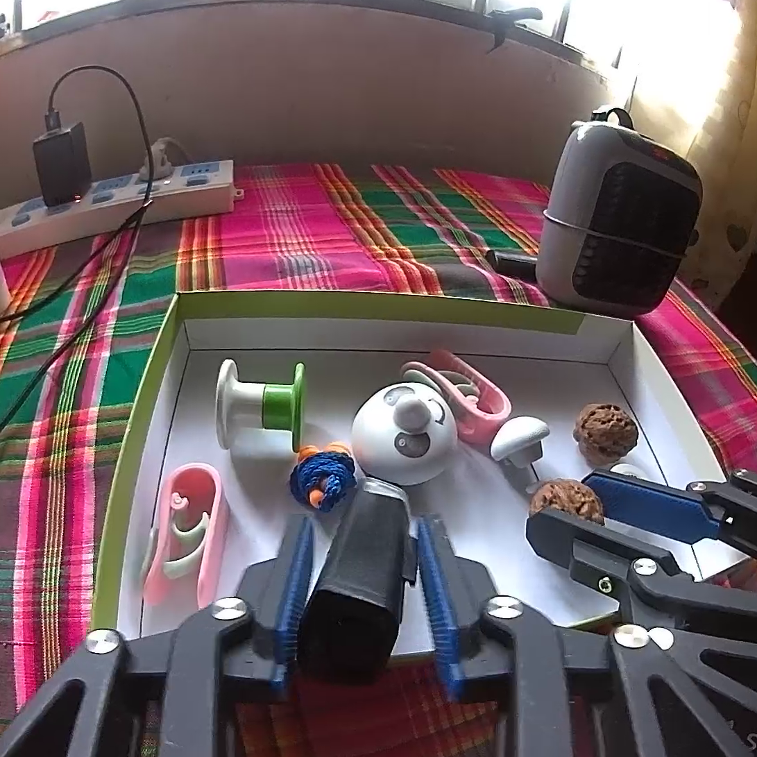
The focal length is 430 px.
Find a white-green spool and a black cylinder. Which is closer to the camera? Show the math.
White-green spool: at (260, 412), depth ~ 15.1 cm
Black cylinder: at (357, 585), depth ~ 8.8 cm
Comparison: 8.8 < 15.1
Closer to the camera: black cylinder
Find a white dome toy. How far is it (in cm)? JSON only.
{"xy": [406, 433], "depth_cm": 15.6}
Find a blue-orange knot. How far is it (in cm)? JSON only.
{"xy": [322, 481], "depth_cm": 14.6}
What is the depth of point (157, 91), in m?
0.321
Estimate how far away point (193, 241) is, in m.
0.270
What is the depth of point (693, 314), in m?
0.319
